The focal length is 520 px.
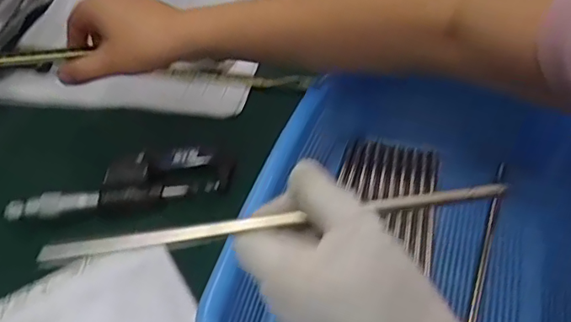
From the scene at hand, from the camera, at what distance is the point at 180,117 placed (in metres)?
0.512

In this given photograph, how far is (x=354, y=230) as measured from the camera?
233 millimetres

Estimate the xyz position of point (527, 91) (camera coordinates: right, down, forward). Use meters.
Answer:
(0.145, -0.042, 0.313)

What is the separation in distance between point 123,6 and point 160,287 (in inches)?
8.08

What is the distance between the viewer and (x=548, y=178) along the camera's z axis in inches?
15.19

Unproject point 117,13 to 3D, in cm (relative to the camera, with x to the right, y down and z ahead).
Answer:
(-12.3, -10.8, 38.3)

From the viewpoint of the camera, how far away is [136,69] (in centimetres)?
40.4

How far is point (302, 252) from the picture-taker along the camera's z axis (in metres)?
0.237

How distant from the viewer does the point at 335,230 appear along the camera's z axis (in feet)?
0.770

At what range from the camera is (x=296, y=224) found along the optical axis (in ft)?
0.855

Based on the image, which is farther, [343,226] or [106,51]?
[106,51]

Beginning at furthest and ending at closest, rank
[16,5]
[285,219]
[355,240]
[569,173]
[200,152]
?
[16,5], [200,152], [569,173], [285,219], [355,240]

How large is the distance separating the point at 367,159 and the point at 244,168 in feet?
0.436

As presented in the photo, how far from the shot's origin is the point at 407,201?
0.270 m

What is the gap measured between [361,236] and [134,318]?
0.199 m

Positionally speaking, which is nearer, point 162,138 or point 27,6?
point 162,138

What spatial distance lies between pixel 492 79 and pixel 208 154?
0.781ft

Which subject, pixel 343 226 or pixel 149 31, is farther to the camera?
pixel 149 31

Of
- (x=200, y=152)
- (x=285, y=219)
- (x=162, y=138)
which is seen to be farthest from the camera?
(x=162, y=138)

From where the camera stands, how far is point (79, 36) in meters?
0.427

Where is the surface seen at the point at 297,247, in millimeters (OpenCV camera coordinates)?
(6, 40, 240)

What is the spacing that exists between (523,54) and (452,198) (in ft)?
0.323

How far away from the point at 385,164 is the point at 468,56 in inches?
5.50
